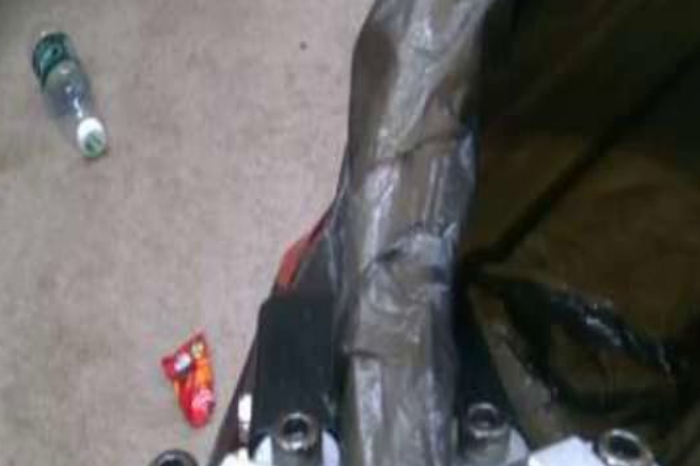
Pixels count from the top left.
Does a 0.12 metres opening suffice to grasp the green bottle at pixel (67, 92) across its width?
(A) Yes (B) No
(A)
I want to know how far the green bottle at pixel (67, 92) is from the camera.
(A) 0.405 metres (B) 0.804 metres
(B)
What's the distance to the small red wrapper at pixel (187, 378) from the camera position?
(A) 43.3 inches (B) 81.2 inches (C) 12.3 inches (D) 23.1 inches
(D)
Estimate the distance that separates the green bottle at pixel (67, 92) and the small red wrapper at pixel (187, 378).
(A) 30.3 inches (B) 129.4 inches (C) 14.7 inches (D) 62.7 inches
(C)
